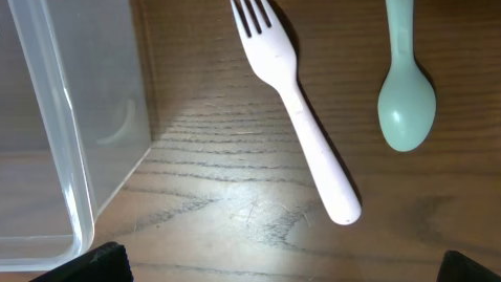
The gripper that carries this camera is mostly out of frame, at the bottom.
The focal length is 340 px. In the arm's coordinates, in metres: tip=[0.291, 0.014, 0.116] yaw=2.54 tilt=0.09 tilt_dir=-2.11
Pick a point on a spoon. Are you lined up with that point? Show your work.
Spoon: at (406, 103)
Where the gripper would land: (281, 138)
Error right in the image ≈ 0.072 m
Error up in the image ≈ 0.025 m
Image right, in the arm's axes = (cos(yaw), sin(yaw)) = (cos(2.54), sin(2.54)) = (-0.824, 0.566)
Image up, in the arm's axes = (-sin(yaw), cos(yaw)) = (-0.566, -0.824)
Move = error right × image right + error up × image up = 0.072 × (-0.824, 0.566) + 0.025 × (-0.566, -0.824) = (-0.073, 0.020) m
Goal = tip + move = (0.291, 0.014) + (-0.073, 0.020) = (0.218, 0.034) m
Distance to move = √((-0.073)² + 0.020²) = 0.076 m
Lined up (within 0.02 m)? 0.076 ≥ 0.02, so no
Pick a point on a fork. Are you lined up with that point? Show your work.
Fork: at (268, 48)
Where the gripper would land: (281, 138)
Error right in the image ≈ -0.007 m
Error up in the image ≈ 0.056 m
Image right, in the arm's axes = (cos(yaw), sin(yaw)) = (cos(2.54), sin(2.54)) = (-0.824, 0.566)
Image up, in the arm's axes = (-sin(yaw), cos(yaw)) = (-0.566, -0.824)
Move = error right × image right + error up × image up = -0.007 × (-0.824, 0.566) + 0.056 × (-0.566, -0.824) = (-0.026, -0.050) m
Goal = tip + move = (0.291, 0.014) + (-0.026, -0.050) = (0.265, -0.036) m
Distance to move = √((-0.026)² + (-0.050)²) = 0.056 m
Lined up (within 0.02 m)? 0.056 ≥ 0.02, so no
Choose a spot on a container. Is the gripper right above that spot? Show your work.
Container: at (31, 210)
Where the gripper would land: (281, 138)
Error right in the image ≈ -0.176 m
Error up in the image ≈ -0.054 m
Image right, in the arm's axes = (cos(yaw), sin(yaw)) = (cos(2.54), sin(2.54)) = (-0.824, 0.566)
Image up, in the arm's axes = (-sin(yaw), cos(yaw)) = (-0.566, -0.824)
Move = error right × image right + error up × image up = -0.176 × (-0.824, 0.566) + (-0.054) × (-0.566, -0.824) = (0.176, -0.055) m
Goal = tip + move = (0.291, 0.014) + (0.176, -0.055) = (0.467, -0.041) m
Distance to move = √(0.176² + (-0.055)²) = 0.184 m
Lined up (within 0.02 m)? 0.184 ≥ 0.02, so no
